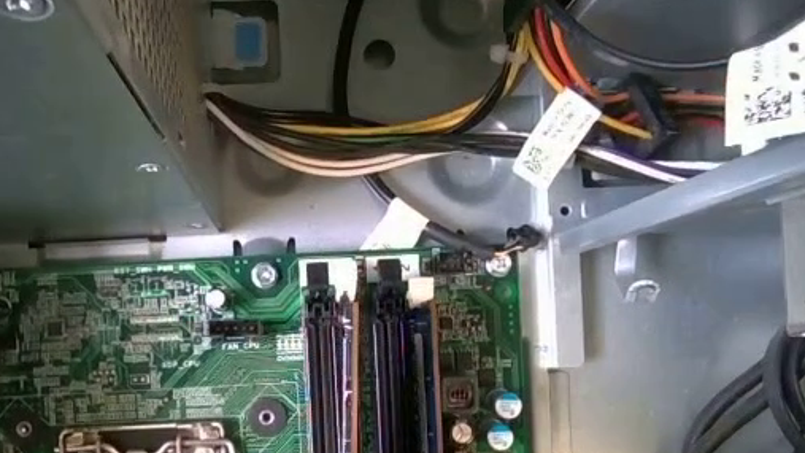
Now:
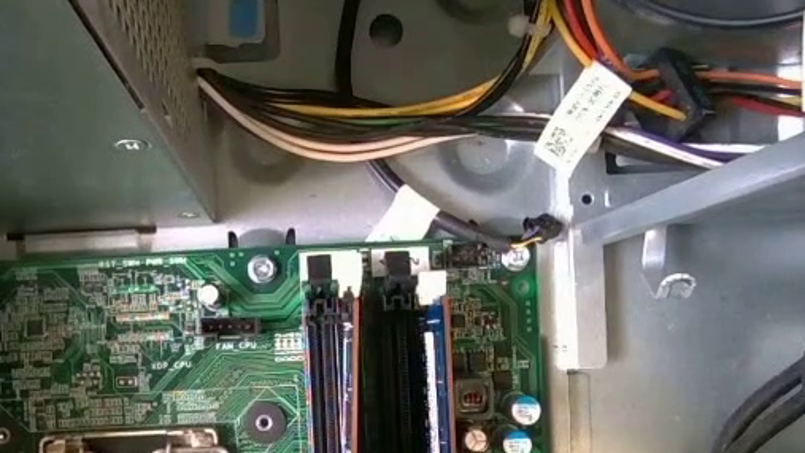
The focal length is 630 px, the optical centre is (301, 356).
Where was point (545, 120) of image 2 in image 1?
[524, 138]
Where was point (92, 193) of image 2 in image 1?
[112, 207]
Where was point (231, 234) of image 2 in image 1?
[235, 243]
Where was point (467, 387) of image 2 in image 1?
[454, 384]
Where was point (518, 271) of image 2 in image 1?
[501, 277]
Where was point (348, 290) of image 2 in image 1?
[344, 294]
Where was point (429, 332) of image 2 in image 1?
[418, 334]
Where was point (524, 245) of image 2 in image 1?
[506, 253]
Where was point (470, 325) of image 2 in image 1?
[457, 326]
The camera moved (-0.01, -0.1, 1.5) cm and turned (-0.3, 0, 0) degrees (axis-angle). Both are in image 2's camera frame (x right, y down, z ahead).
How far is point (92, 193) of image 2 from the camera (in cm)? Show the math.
In image 1: (112, 207)
Lens distortion: small
Corrected for the turn = (112, 207) rotated by (0.3, 0, 0) degrees = (112, 204)
Disparity in x = 112 - 92 = 20 px
Pixels from centre = 112 - 301 = -189 px
Depth = (focal length · move right - pixels from centre · move ahead) / disparity = (630 · (-0.01) - (-189) · 1.5) / 20 = (-6.3 - (-283.5)) / 20 = 277.2 / 20 = 13.9 cm
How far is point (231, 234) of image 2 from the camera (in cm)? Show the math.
In image 1: (235, 243)
Lens distortion: small
Corrected for the turn = (235, 243) rotated by (0.3, 0, 0) degrees = (235, 240)
Disparity in y = 240 - 234 = 6 px, too small to triangulate
Depth by eye ≈ 18.6 cm
